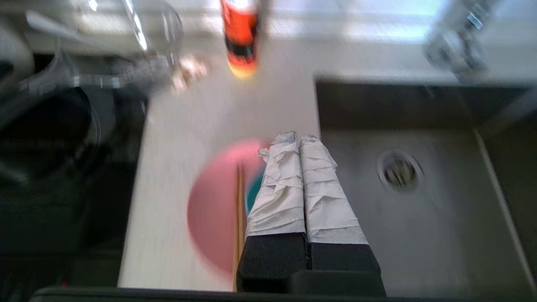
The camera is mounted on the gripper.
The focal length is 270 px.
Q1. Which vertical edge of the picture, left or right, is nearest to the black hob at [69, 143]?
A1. left

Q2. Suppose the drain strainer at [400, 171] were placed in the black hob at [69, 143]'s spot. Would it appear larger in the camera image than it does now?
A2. yes

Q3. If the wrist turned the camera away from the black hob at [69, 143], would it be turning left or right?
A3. right

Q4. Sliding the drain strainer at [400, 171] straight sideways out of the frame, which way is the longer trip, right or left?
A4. left

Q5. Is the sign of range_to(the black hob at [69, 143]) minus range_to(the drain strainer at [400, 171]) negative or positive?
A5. negative

